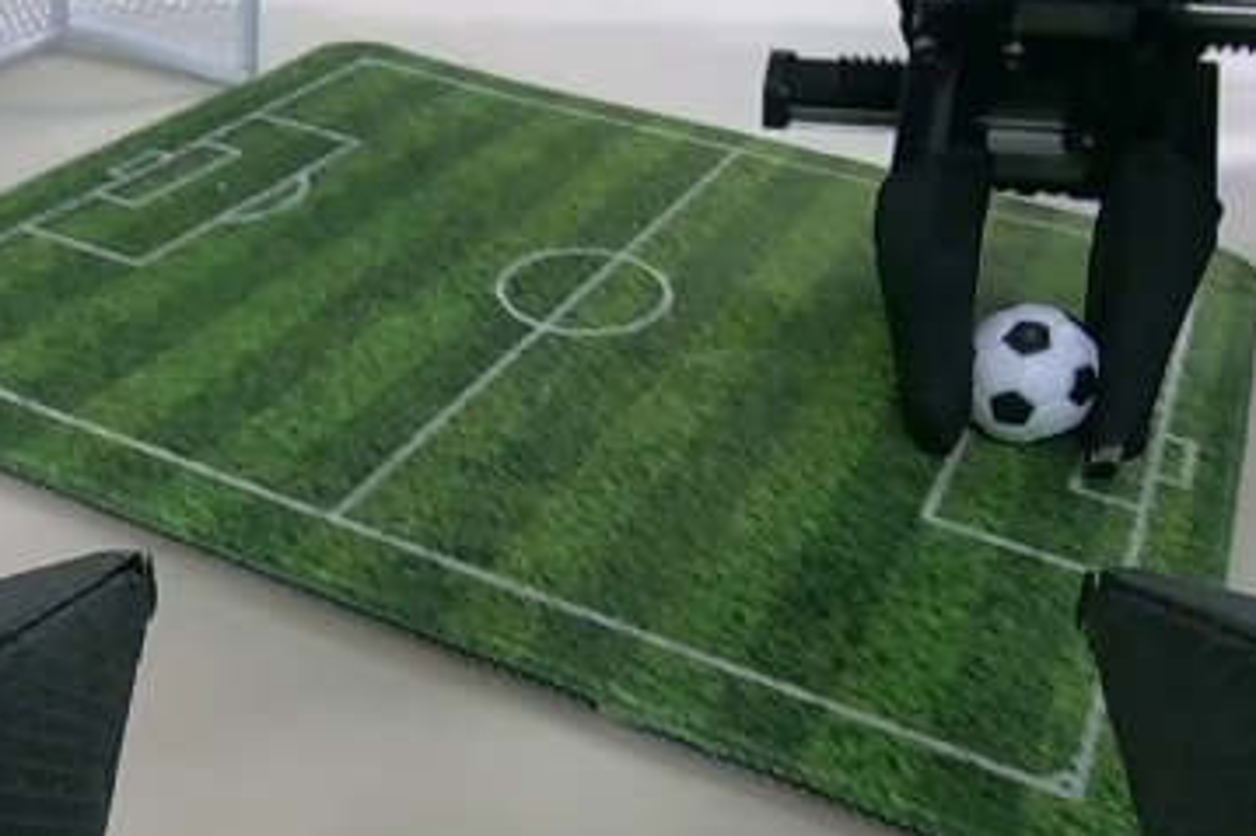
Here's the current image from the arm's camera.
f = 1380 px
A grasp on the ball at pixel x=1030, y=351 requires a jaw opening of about 1.9 centimetres.
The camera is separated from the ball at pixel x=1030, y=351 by 22.1 centimetres.
